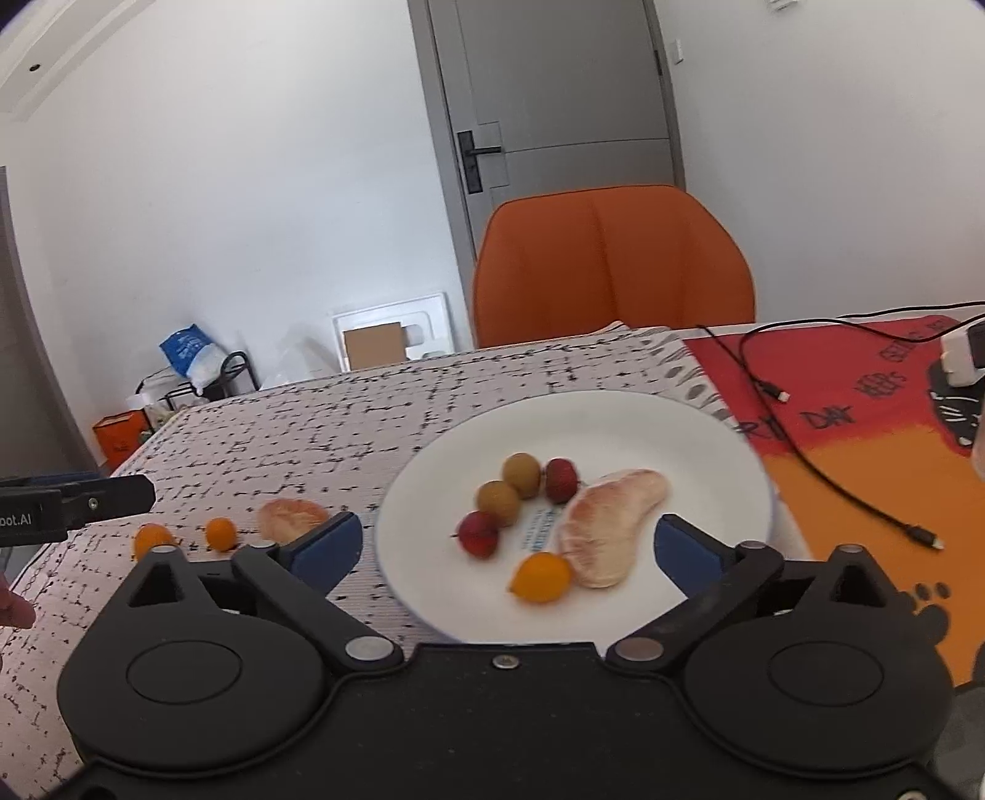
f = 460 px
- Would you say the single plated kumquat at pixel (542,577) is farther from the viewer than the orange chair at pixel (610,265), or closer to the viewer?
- closer
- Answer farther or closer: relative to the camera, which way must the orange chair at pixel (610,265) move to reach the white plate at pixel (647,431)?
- closer
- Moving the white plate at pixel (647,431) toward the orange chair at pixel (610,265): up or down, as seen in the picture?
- up
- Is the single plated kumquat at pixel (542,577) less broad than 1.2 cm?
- no
